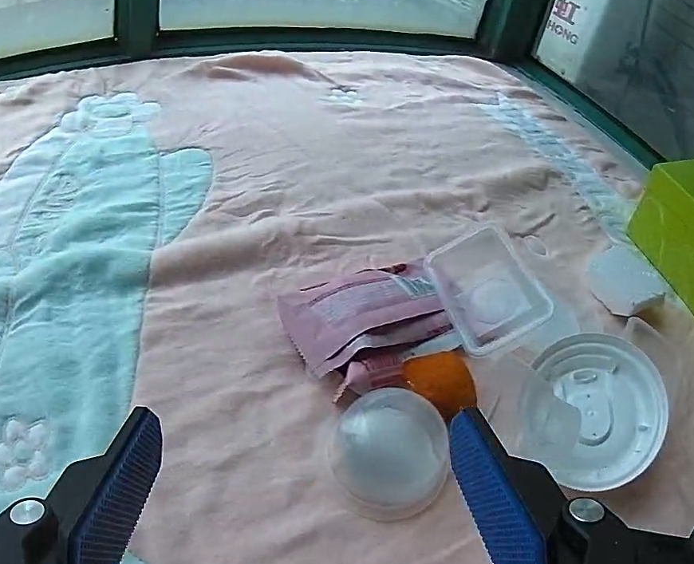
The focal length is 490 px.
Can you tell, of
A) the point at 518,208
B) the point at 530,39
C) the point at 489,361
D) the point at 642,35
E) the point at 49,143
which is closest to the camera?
the point at 489,361

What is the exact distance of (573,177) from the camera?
52.0cm

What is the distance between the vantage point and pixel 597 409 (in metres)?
0.258

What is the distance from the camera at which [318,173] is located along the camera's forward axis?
40.5 centimetres

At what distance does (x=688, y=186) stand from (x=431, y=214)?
0.264m

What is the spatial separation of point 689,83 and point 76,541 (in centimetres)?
136.7

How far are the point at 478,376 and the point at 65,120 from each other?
0.423m

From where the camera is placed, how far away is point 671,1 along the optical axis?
843mm

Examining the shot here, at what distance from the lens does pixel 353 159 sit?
0.433m

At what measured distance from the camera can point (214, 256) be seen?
0.309 metres

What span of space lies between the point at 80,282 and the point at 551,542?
11.30 inches

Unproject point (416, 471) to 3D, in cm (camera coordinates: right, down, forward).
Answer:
(3.6, 9.4, 23.1)

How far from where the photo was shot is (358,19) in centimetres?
68.0

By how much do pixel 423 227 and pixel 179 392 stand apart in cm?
22.7

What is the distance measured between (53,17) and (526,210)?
1.902 feet

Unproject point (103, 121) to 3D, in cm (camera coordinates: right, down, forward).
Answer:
(-22.8, -15.4, 40.7)

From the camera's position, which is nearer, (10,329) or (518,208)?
(10,329)

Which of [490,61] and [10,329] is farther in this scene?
[490,61]

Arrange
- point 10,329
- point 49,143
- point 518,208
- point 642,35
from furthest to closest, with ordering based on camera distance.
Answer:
point 642,35 > point 518,208 > point 49,143 > point 10,329

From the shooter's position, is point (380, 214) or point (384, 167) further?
point (384, 167)

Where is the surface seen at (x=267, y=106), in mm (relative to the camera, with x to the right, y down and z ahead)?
(-79, -180, 475)

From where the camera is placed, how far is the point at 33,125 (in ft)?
1.257

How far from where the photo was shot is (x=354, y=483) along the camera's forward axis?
221 mm
